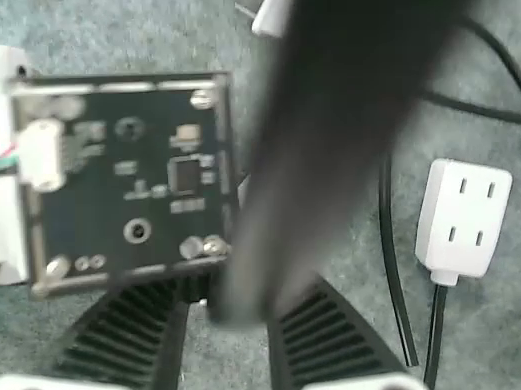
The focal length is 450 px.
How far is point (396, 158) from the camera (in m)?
0.218
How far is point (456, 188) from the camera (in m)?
0.195
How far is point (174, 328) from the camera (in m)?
0.094
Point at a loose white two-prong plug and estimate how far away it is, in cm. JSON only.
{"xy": [270, 7], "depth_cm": 20.1}
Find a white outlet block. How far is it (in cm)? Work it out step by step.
Pixel: (461, 217)
Edges: (446, 285), (473, 165)
Size in the image = √((473 - 446)² + (285 - 165)²) = 123 px
Actual size ≈ 5.6 cm
Distance = focal length · actual size / size in the image = 450 · 5.6 / 123 = 20.5 cm
